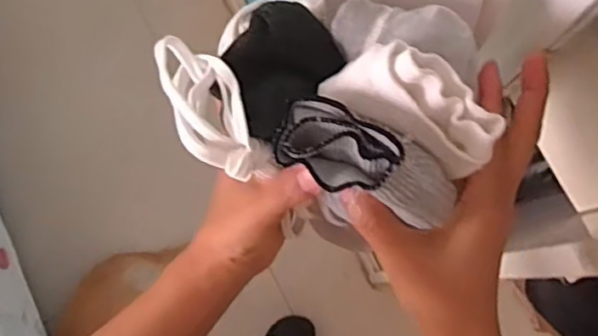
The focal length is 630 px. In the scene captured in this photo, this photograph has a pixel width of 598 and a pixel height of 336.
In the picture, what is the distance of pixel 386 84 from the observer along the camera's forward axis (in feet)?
0.96

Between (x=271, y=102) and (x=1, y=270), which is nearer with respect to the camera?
(x=271, y=102)

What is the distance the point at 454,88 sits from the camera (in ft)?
0.94

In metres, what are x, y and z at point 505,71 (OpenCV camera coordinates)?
(0.124, -0.058, 0.379)

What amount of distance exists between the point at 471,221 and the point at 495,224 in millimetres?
17

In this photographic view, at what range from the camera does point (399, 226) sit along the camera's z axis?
0.32 m

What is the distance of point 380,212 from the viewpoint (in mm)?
312

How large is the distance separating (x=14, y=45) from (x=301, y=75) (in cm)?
145.1

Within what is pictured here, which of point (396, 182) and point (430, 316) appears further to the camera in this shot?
point (430, 316)

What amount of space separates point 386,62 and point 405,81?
13 millimetres

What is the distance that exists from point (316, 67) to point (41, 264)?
128.2 centimetres

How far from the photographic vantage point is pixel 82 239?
1459 millimetres

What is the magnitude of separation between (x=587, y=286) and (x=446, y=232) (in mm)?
476

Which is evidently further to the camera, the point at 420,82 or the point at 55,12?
the point at 55,12

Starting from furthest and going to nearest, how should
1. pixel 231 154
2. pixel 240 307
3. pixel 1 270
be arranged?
pixel 240 307 > pixel 1 270 > pixel 231 154

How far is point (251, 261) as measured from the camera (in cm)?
38.6

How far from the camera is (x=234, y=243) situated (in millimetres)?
370

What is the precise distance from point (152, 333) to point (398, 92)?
0.712 feet

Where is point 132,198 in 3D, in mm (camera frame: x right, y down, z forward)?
(-388, 70, 1474)

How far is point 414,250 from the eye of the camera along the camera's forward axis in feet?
1.04

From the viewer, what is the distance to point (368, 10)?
326 mm

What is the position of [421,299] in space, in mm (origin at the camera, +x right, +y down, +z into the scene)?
(63, 67, 322)

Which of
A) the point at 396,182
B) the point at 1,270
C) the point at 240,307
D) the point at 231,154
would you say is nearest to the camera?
the point at 396,182
